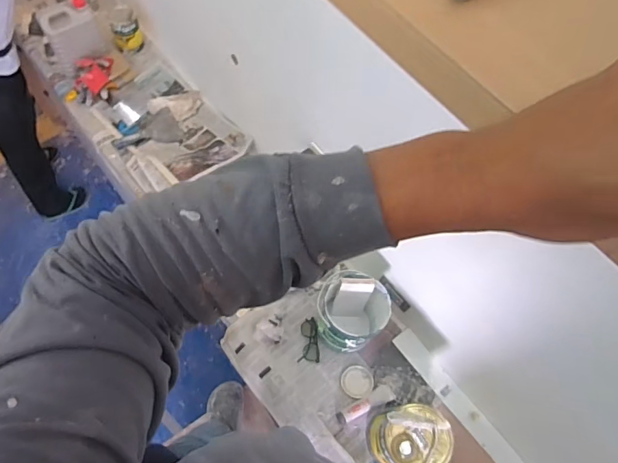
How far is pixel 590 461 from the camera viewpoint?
1.074 metres

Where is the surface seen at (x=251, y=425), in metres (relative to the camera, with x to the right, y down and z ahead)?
(-0.192, 0.643, 1.431)

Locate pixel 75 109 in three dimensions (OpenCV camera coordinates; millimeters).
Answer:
(-880, -455, 1683)

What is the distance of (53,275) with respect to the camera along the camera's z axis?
0.828 feet

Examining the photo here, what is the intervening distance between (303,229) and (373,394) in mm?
1169

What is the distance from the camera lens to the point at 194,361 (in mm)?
2204

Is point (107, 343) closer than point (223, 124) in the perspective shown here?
Yes

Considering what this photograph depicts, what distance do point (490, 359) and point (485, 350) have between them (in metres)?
0.026

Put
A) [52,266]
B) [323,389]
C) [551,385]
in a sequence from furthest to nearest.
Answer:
[323,389], [551,385], [52,266]

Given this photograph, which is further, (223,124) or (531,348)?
(223,124)

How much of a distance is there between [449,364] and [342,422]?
1.177 ft

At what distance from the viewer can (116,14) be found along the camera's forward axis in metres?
1.712

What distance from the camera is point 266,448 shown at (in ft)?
1.408

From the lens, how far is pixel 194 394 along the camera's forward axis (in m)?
2.172

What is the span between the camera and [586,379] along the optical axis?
98.7 cm

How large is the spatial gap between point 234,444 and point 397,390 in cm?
99.6

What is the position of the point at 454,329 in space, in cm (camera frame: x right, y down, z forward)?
(39.2, 27.1, 125.9)

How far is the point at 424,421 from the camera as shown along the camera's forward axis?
1098 mm

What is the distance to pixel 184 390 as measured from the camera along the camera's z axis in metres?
2.176

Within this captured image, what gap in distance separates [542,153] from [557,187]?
0.055 ft

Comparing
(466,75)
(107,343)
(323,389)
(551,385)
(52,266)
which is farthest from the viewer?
(323,389)

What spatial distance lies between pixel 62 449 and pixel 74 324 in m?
0.068

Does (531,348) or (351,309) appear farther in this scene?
(351,309)
